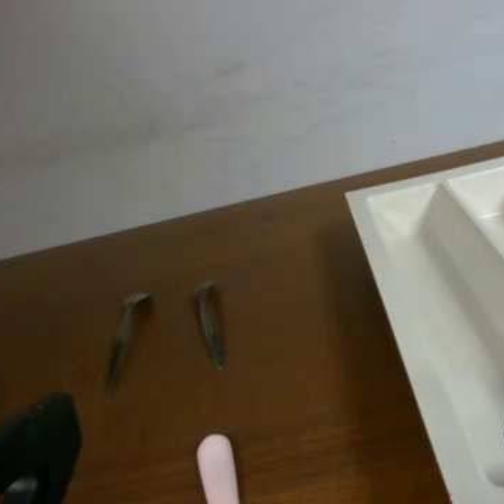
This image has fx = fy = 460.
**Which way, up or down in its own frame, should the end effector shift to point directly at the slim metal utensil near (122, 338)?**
down

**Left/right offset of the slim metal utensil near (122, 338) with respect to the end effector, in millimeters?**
left 162 mm

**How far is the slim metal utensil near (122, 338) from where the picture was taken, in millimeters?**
about 420 mm

